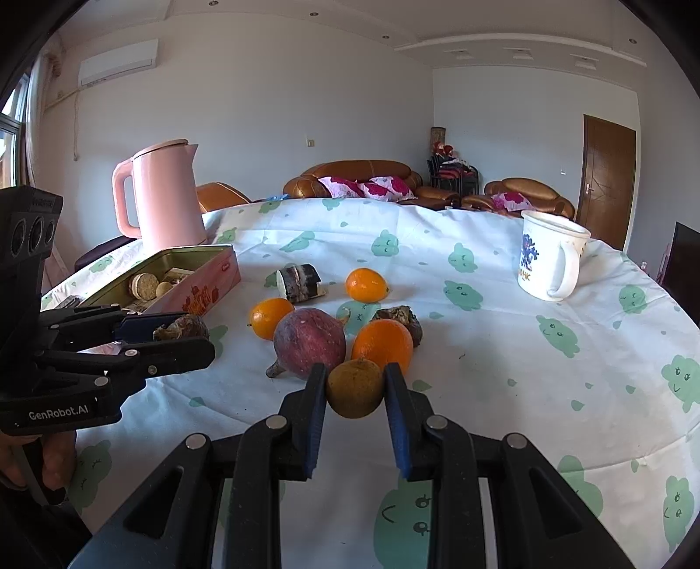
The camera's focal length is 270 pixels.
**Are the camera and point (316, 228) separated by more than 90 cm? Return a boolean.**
False

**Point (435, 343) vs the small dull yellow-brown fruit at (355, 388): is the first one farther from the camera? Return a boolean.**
True

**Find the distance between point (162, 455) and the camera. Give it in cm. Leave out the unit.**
11.7

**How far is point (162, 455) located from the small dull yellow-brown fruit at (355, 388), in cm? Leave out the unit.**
13.9

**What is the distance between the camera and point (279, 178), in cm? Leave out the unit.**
260.2

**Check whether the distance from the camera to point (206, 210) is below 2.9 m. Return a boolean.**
True

